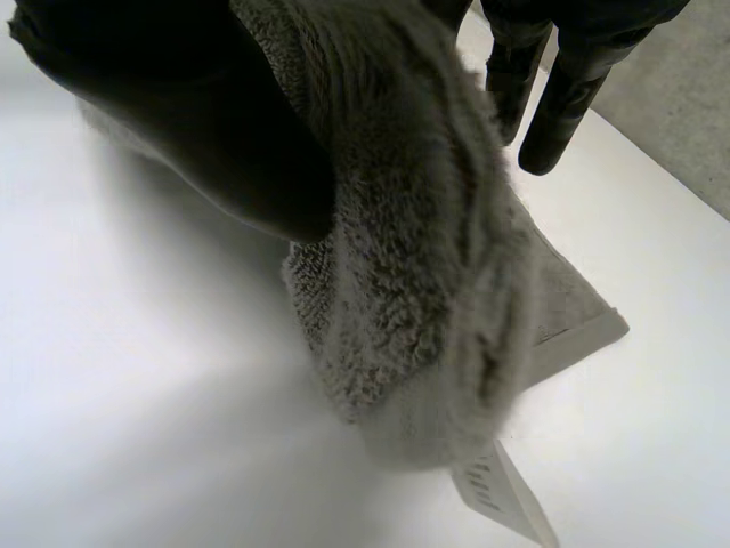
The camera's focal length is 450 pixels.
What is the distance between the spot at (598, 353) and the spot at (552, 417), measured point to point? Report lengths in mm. About 78mm
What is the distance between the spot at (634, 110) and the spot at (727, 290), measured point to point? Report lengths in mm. About 309mm
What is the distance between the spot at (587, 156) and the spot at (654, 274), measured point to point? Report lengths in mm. About 191mm
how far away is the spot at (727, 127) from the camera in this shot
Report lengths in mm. About 568mm
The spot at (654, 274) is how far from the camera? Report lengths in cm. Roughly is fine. About 44cm
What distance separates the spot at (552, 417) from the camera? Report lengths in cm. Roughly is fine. About 32cm
